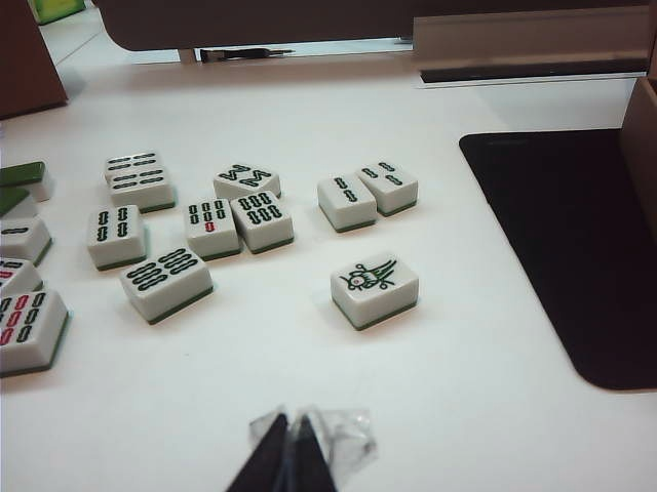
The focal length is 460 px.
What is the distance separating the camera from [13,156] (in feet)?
1.513

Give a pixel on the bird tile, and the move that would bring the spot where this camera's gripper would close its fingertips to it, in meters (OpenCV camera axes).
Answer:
(375, 290), offset (0.030, -0.014, 0.166)

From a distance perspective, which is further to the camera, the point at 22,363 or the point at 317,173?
the point at 317,173

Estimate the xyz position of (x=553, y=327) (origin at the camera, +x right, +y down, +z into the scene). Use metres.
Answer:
(0.121, 0.045, 0.262)

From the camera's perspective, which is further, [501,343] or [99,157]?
[99,157]

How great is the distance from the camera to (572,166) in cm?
40.0

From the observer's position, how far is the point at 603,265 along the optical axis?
299 millimetres

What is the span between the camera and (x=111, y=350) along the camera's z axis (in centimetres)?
26.2

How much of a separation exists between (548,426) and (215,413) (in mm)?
158

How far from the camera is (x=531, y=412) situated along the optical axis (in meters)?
0.223

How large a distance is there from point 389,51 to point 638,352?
56.2cm

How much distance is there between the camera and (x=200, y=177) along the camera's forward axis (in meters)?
0.413

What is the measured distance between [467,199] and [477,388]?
17.7 centimetres

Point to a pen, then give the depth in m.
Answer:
(247, 52), 0.689 m

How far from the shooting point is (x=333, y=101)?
543mm

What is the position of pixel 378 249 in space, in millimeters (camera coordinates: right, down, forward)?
(29, 2, 325)

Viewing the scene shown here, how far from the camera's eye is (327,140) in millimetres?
462

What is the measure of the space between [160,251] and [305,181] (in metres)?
0.134

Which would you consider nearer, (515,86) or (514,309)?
(514,309)
